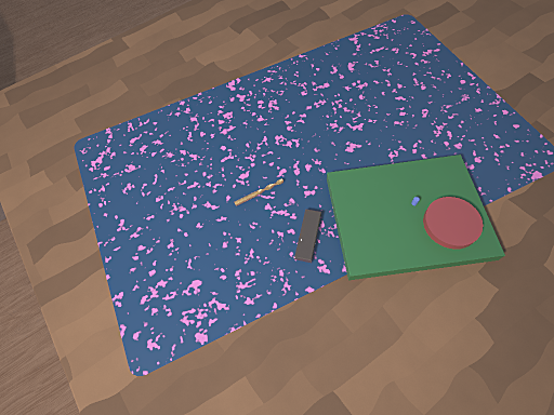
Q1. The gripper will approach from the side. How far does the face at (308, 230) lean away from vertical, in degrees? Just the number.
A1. 90

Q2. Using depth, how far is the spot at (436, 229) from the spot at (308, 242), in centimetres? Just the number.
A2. 12.1

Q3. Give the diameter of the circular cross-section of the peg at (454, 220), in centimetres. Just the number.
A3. 5.2

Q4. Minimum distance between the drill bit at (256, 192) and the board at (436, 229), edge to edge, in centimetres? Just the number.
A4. 4.8

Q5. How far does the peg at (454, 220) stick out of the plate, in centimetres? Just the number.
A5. 0.8

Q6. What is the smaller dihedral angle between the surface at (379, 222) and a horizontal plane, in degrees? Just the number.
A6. 0

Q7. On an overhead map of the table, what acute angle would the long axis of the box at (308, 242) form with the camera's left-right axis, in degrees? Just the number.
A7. 76

